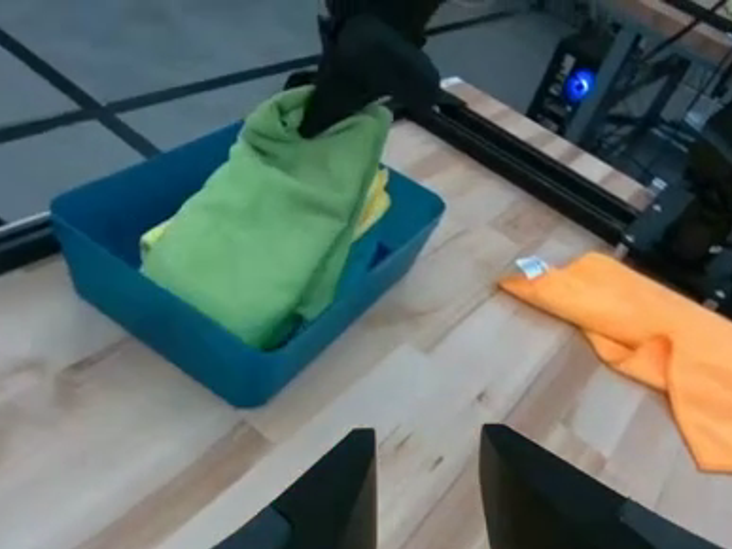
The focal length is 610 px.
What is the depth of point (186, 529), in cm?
33.8
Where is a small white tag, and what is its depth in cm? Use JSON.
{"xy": [534, 265], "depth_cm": 56.9}
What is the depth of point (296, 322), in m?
0.441
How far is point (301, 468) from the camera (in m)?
0.384
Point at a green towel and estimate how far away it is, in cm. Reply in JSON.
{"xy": [246, 256], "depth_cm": 40.3}
